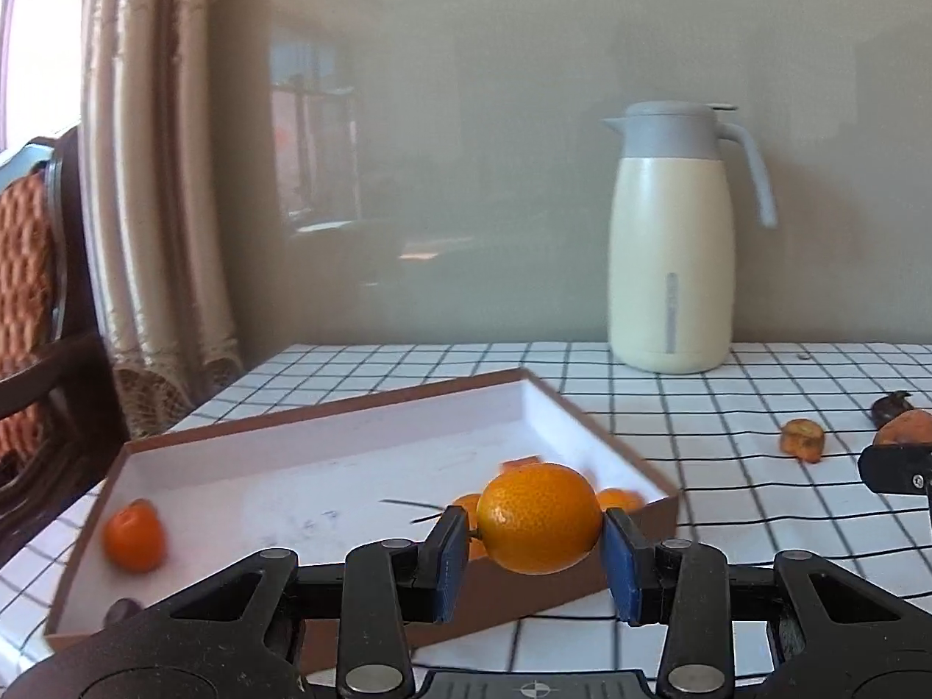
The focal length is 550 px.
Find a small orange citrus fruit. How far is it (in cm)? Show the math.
Position in the image: (538, 511)
Edge pixels: (480, 533), (597, 504)
Apparent size = √((597 - 480)² + (533 - 504)²) = 121 px
Physical size ≈ 3.2 cm
Depth = focal length × physical size / apparent size = 550 × 3.2 / 121 = 14.5 cm
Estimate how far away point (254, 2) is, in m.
0.56
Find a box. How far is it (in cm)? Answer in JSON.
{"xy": [321, 482], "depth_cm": 37.4}
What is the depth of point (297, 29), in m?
0.58
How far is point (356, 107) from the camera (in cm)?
61.3
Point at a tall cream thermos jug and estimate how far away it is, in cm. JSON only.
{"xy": [673, 249], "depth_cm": 50.3}
